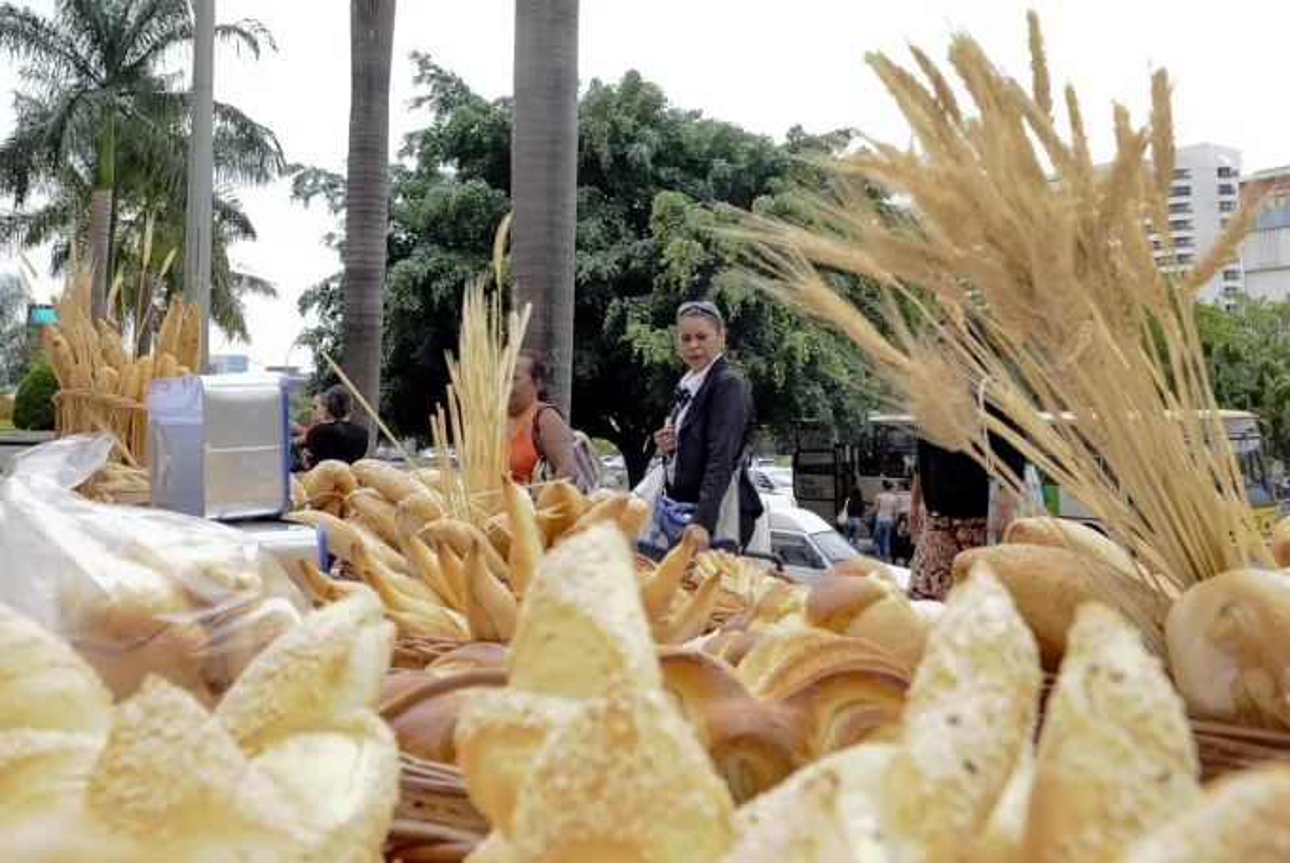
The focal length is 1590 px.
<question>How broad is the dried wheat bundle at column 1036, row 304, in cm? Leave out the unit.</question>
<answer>33.5</answer>
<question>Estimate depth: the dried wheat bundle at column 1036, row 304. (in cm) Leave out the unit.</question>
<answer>125.3</answer>
